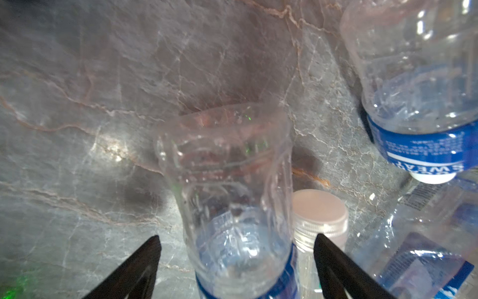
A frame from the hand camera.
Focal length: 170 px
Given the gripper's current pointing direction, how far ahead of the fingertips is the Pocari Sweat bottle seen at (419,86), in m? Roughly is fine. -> 0.03 metres in the pointing direction.
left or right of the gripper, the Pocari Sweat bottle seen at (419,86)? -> Looks like right.
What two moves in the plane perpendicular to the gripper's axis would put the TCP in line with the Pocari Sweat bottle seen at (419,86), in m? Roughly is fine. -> Go 0.09 metres to the right and 0.08 metres up.
